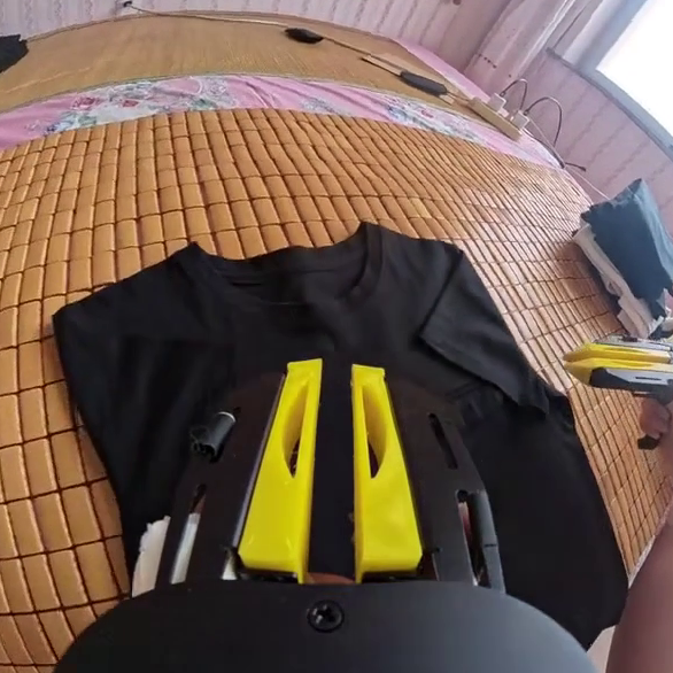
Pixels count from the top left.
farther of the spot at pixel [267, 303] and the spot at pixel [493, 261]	the spot at pixel [493, 261]
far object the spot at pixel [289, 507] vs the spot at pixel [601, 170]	the spot at pixel [601, 170]
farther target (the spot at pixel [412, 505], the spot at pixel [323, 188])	the spot at pixel [323, 188]
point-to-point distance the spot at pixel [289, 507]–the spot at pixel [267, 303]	220 millimeters
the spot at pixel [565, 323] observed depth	412 millimeters
